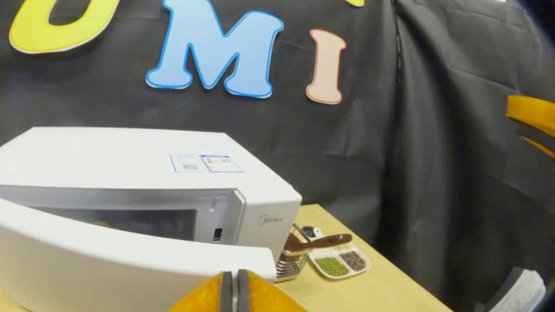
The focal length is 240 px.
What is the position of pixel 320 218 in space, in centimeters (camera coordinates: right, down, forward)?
(15.1, 23.6, 76.8)

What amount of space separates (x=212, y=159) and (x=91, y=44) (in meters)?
0.452

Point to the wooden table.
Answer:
[360, 307]

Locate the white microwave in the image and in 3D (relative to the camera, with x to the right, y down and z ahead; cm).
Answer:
(115, 154), at (-21.7, -0.5, 26.7)

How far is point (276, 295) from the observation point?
0.102m

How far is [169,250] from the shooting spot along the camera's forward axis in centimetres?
12.5

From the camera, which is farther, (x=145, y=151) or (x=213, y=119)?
(x=213, y=119)

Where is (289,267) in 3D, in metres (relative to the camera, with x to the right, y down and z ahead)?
(0.032, 0.251, 0.427)

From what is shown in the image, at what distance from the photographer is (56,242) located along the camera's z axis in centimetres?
8.8

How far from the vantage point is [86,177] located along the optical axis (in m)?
0.189

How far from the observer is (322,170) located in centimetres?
84.9

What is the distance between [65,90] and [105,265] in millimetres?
525

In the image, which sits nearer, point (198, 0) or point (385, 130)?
point (198, 0)

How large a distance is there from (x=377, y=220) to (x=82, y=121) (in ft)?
3.724

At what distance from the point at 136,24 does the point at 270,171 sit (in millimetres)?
512

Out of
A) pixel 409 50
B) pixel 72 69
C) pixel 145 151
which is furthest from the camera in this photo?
pixel 409 50

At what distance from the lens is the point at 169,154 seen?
12.29 inches

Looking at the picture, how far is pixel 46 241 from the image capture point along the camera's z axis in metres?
0.084

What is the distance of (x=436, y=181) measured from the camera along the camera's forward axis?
29.85 inches
